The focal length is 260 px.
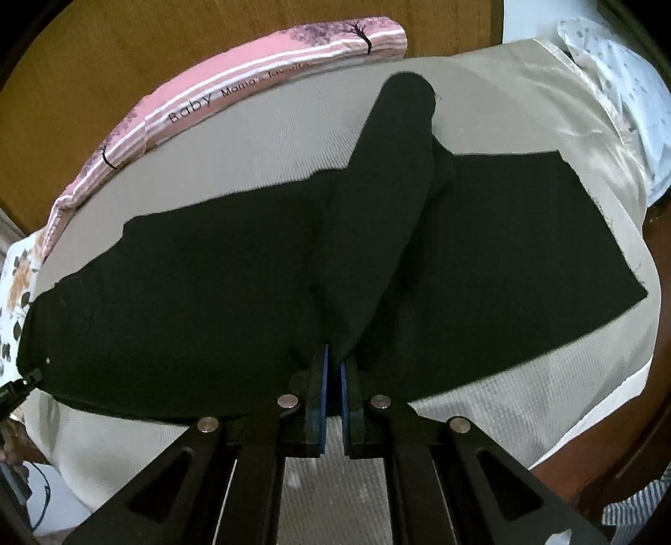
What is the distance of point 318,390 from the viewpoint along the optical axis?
8.8cm

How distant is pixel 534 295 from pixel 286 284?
0.581 feet

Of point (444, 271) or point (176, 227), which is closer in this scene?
point (444, 271)

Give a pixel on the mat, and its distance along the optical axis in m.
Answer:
(503, 419), 0.117 m

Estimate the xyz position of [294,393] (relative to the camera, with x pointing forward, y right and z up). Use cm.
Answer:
(8.8, -1.5, -3.9)

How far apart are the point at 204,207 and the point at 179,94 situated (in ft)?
1.093

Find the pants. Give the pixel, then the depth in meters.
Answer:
(210, 294), 0.190 meters

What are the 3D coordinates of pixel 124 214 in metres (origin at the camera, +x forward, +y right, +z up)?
(0.300, -0.333, 0.113)

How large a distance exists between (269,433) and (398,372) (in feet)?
0.310

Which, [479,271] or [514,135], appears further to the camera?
[514,135]

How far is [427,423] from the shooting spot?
0.074 meters

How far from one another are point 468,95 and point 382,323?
37.0cm

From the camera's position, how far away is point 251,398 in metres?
0.149

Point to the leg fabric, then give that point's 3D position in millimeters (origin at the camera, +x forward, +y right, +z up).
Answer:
[378,210], at (151, 26, 46)

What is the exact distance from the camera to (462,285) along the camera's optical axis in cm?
15.6

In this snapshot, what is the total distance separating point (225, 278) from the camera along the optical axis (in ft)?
0.632

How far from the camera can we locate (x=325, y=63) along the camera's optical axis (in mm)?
350

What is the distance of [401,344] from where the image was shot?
147 mm

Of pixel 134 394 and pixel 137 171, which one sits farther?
pixel 137 171

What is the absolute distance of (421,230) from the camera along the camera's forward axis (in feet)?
0.587
